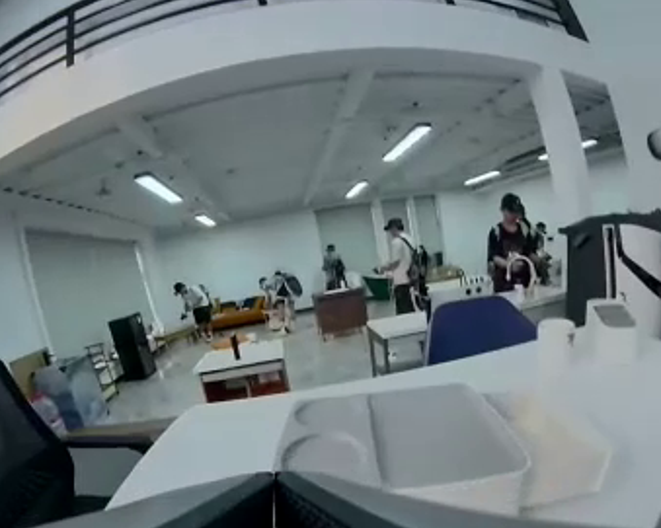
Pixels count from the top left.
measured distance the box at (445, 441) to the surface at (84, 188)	413 cm
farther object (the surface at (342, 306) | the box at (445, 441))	The surface at (342, 306)
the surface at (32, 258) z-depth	236 cm
